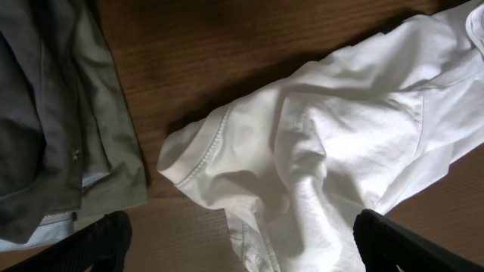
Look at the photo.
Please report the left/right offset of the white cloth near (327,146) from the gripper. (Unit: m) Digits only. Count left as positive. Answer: -0.059
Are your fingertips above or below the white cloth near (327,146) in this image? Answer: below
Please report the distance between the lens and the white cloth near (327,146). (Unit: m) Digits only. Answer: 0.174
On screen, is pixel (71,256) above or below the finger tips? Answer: below
